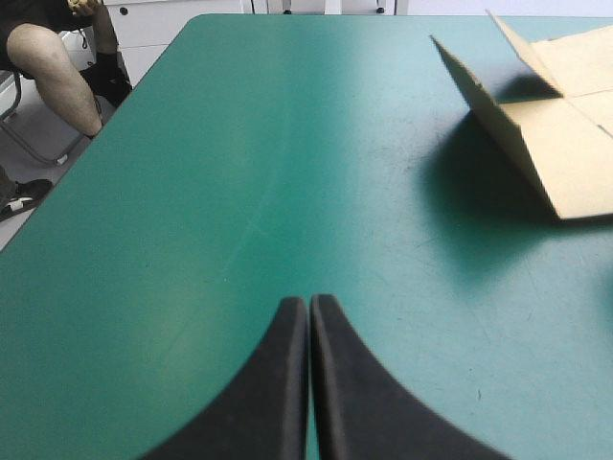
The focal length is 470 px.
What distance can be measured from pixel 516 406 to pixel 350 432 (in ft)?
0.739

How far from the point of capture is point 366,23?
597 mm

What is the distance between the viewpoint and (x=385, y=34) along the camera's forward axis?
57.1cm

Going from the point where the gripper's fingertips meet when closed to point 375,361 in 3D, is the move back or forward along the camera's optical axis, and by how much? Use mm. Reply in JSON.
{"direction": "back", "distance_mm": 35}

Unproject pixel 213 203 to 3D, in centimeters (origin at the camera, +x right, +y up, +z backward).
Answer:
(-6.9, 0.2, -36.3)

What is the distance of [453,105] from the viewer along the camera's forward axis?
18.01 inches

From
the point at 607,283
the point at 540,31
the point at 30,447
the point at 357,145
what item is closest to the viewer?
the point at 30,447

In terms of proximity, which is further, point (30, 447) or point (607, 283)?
point (607, 283)

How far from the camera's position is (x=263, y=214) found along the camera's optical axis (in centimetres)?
35.3

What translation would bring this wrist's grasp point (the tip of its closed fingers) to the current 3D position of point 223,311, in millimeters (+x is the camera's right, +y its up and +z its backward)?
(-50, -34, -172)

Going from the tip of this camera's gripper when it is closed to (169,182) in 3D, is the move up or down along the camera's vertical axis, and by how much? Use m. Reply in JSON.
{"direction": "up", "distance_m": 0.050}

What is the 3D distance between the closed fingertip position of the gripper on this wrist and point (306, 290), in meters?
0.184

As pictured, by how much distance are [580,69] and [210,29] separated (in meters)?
0.420

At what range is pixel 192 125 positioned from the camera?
17.29 inches

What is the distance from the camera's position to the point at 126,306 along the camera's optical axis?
0.296 metres

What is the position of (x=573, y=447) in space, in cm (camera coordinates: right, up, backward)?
(13.3, -11.8, -23.4)

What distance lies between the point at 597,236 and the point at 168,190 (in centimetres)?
31.6

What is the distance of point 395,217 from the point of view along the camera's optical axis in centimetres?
34.9

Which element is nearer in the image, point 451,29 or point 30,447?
point 30,447

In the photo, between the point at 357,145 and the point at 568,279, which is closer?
the point at 568,279

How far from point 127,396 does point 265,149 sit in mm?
225

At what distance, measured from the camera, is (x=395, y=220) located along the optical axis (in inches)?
13.65

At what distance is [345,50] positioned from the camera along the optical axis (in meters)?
0.543

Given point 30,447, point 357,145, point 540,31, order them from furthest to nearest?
point 540,31
point 357,145
point 30,447

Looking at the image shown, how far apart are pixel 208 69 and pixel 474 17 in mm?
342

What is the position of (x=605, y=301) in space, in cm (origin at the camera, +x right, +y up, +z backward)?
(18.7, -5.9, -29.5)

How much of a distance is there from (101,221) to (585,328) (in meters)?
0.327
